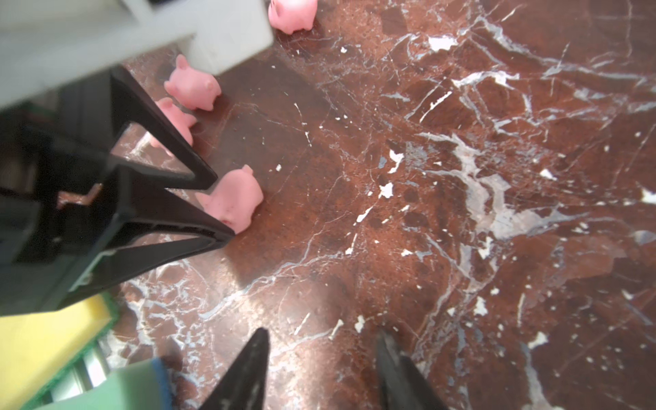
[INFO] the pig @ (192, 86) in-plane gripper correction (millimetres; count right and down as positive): -105, -85
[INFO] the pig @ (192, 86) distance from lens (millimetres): 196
